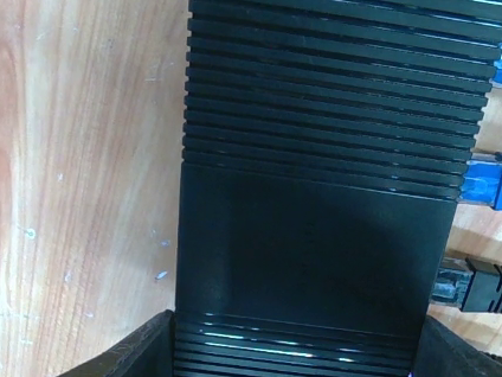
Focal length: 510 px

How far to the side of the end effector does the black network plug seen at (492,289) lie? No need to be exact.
6 centimetres to the right
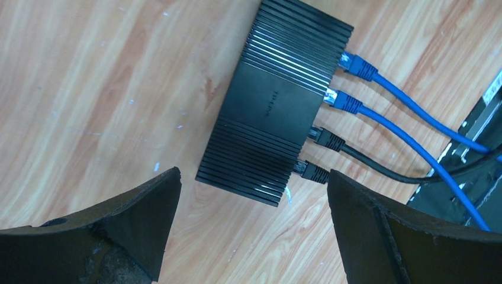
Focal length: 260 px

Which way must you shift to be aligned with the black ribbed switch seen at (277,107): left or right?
right
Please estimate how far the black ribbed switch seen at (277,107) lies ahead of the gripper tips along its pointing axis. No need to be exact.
around 5 centimetres
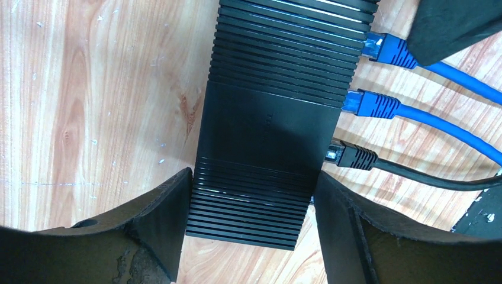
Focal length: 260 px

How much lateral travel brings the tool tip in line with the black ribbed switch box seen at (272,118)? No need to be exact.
1 centimetre to the right
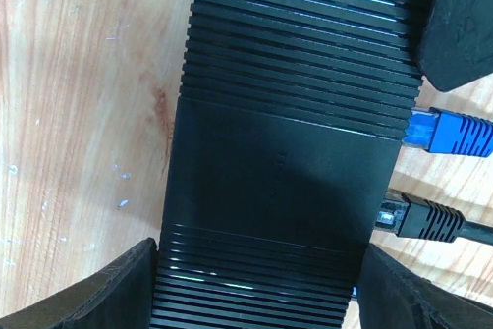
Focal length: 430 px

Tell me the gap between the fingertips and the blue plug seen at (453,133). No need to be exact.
around 7 centimetres
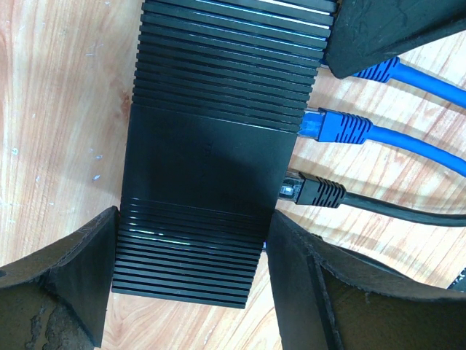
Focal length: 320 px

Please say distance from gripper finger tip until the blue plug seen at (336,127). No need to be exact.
around 7 centimetres
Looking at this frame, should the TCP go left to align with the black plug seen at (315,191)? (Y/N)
N
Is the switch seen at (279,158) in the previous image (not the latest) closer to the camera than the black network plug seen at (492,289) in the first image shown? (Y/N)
Y
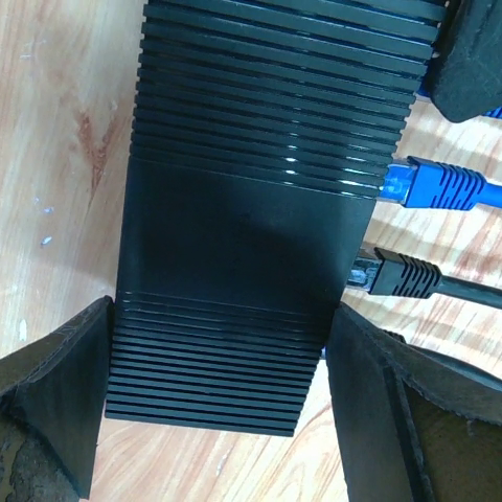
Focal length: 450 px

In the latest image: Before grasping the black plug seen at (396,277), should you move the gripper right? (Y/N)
Y
